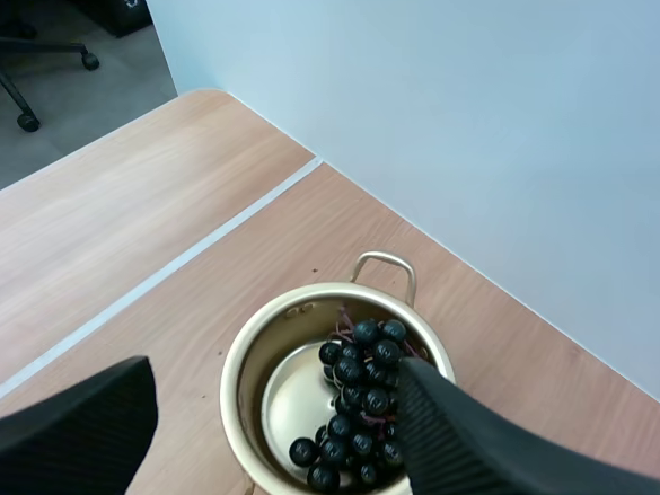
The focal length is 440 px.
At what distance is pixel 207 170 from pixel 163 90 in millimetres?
1280

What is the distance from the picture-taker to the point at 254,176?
48.7 centimetres

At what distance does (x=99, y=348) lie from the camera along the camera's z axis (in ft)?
1.213

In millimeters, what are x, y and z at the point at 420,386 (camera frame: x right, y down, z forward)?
(20, 31, 97)

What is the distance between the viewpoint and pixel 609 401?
359mm

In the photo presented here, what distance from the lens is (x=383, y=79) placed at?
0.365 m

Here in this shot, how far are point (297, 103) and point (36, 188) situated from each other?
0.971 feet

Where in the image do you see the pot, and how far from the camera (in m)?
(246,438), 0.274 m

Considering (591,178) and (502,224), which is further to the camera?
(502,224)

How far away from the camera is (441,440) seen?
0.082 metres

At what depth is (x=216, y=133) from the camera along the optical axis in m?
0.523

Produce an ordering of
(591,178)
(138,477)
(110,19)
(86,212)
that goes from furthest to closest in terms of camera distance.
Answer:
(110,19), (86,212), (138,477), (591,178)

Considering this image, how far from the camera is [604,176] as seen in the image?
279mm

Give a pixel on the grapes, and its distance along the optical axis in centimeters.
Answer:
(359, 407), 29.2 centimeters

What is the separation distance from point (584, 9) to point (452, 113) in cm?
11.3

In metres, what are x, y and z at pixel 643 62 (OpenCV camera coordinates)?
(0.161, -0.095, 0.227)

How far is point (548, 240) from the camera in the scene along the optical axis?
1.120 ft

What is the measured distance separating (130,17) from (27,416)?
6.806ft

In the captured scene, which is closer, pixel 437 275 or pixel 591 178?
pixel 591 178
